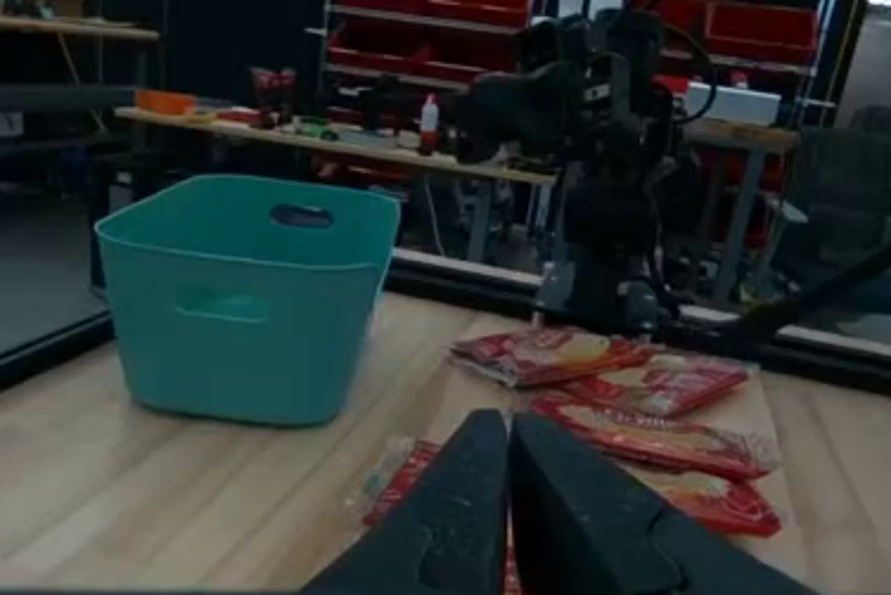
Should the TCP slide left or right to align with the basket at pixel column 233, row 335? left
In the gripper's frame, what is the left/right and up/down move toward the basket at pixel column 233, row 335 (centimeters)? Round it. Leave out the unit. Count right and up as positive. (-15, -12)
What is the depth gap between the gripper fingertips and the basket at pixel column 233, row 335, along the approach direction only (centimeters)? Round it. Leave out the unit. 36
